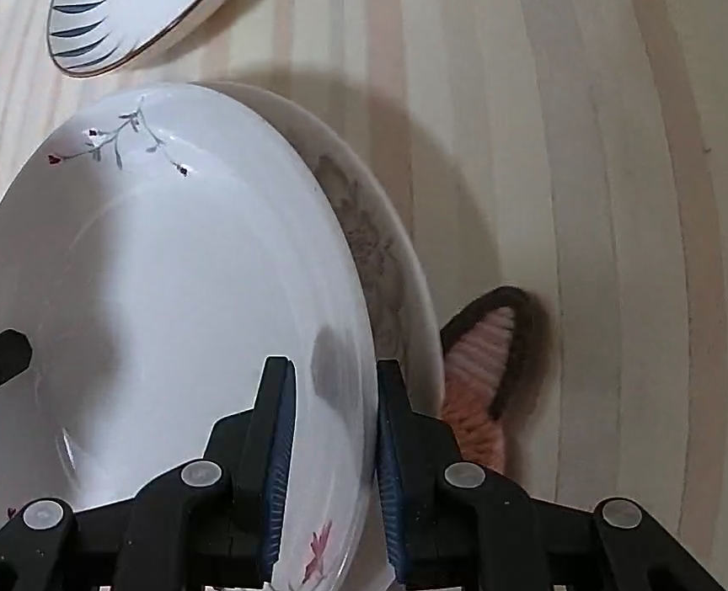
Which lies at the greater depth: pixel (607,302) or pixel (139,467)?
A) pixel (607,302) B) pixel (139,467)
B) pixel (139,467)
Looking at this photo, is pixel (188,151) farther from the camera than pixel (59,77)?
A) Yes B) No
B) No
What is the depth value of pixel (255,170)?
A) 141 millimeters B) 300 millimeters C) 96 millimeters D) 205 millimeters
A) 141 millimeters
